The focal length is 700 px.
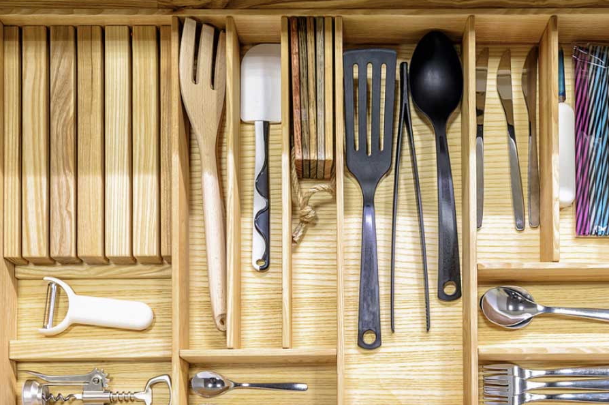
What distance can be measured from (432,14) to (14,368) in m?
0.75

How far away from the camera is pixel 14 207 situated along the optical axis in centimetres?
97

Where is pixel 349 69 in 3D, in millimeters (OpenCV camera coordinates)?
(65, -192, 999)

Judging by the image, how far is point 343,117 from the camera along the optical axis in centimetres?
98

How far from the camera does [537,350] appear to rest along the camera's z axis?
0.91 meters

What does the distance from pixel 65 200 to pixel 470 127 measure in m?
0.56

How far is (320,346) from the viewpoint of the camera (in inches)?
39.1

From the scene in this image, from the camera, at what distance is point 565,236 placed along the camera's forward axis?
991mm

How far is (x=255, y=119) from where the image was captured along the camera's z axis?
39.7 inches

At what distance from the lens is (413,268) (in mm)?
1009

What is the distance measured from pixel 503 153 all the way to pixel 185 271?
49cm

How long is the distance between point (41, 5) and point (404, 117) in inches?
20.4

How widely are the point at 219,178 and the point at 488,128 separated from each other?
403 mm

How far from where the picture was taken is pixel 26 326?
1024 millimetres

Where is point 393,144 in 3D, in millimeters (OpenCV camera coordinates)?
(130, -85, 1011)

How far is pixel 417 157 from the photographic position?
1.02m

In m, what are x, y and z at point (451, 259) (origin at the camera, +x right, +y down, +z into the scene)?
(0.21, 0.08, 0.99)

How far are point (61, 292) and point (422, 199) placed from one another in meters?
0.54
